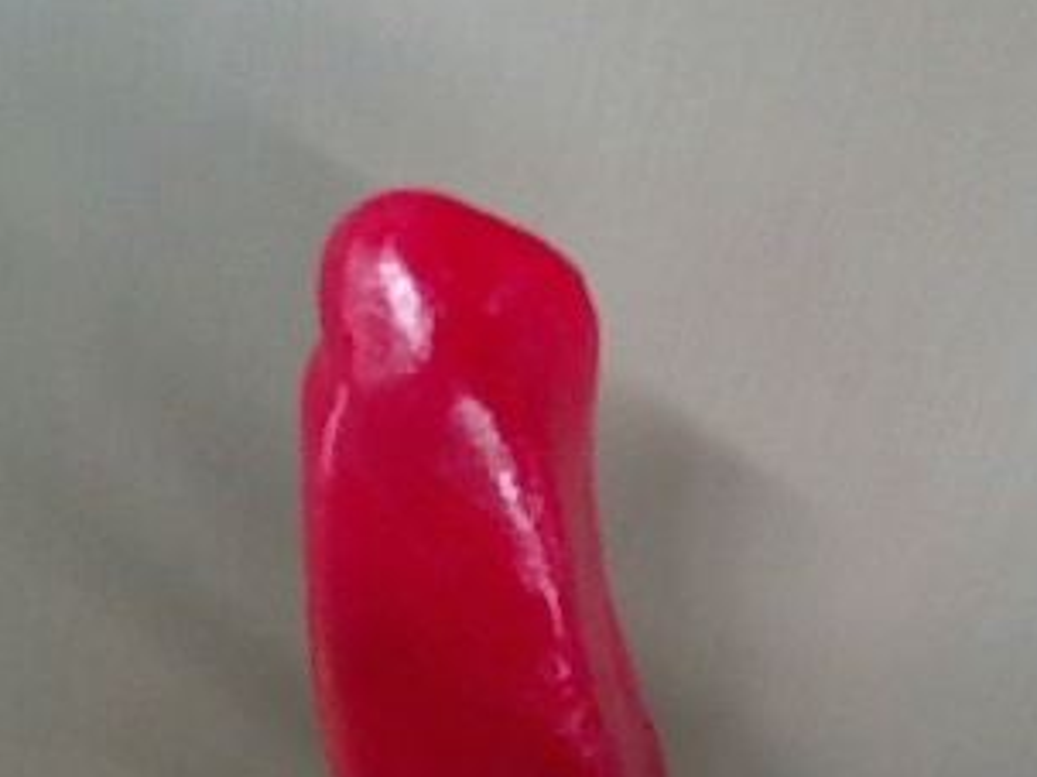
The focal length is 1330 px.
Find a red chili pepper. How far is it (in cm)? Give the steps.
Location: (487, 727)
Endpoints: (325, 744), (650, 724)
Size in pixels = sqrt((650 - 325)**2 + (744 - 724)**2) = 326 px
Real size ~ 3.2 cm
Distance = focal length * real size / size in pixels = 1330 * 3.2 / 326 = 13.1 cm
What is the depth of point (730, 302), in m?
0.174
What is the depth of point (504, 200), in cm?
17.6
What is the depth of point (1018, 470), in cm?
17.3
